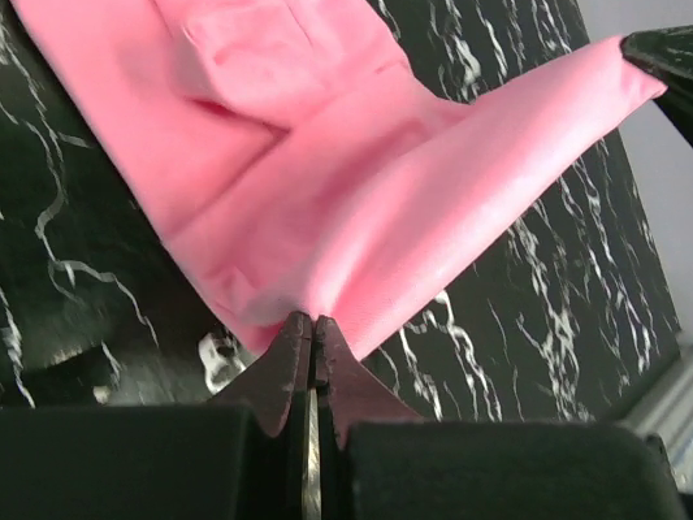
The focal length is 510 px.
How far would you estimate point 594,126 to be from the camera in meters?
0.235

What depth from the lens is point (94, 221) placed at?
0.775 feet

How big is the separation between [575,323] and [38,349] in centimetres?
44.2

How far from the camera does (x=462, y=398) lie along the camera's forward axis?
0.371m

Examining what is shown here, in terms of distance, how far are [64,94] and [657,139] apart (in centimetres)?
63.0

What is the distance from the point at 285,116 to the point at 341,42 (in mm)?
76

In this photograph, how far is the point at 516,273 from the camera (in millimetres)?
439

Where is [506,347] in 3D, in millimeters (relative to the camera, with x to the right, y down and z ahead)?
(128, 71, 412)

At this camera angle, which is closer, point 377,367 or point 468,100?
point 377,367

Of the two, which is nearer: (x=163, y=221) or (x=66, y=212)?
(x=66, y=212)

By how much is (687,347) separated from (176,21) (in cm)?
66.5

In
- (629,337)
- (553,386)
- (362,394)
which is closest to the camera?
(362,394)

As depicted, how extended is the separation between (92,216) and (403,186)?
14.8cm

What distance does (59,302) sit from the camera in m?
0.221

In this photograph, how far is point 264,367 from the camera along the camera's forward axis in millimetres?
98

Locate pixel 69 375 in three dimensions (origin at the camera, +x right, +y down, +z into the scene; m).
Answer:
(-0.123, 0.051, 0.218)

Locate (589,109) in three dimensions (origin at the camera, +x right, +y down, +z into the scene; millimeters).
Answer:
(110, -68, 234)

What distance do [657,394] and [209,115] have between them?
552 mm

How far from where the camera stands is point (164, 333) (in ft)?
0.811

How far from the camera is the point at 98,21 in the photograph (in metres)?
0.249

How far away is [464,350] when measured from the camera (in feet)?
1.250

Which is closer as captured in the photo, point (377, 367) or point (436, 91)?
point (377, 367)

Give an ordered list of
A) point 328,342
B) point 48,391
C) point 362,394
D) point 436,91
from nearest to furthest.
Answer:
point 362,394 < point 328,342 < point 48,391 < point 436,91
